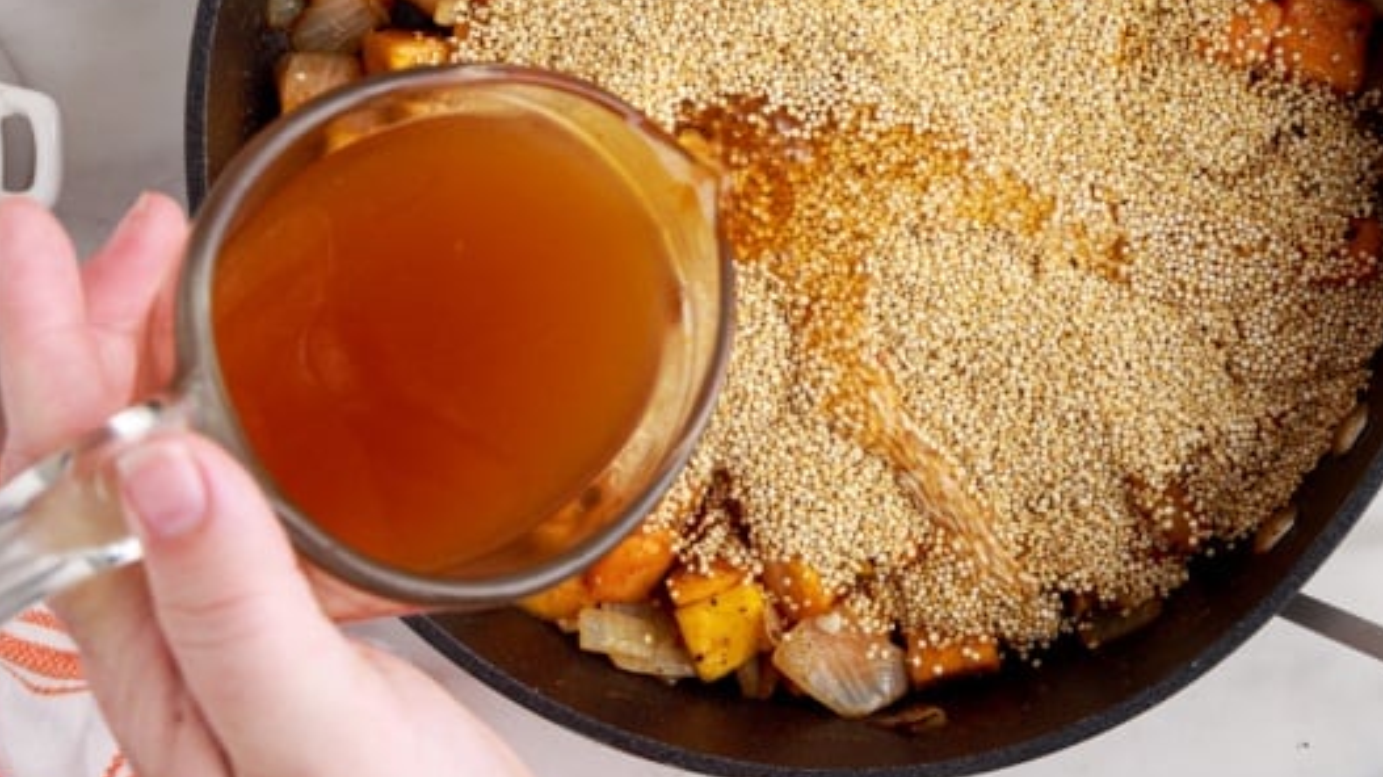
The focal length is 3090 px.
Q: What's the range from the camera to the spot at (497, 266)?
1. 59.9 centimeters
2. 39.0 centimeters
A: 1. 59.9 centimeters
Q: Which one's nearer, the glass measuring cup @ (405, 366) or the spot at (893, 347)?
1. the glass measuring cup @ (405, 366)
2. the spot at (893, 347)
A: 1. the glass measuring cup @ (405, 366)
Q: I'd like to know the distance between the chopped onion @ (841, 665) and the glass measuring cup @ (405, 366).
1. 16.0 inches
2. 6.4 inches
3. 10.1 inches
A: 2. 6.4 inches
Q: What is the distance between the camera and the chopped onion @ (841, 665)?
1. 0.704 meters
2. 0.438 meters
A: 1. 0.704 meters
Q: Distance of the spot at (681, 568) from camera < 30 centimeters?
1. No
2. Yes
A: 1. No
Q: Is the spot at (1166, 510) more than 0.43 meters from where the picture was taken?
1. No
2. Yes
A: 2. Yes
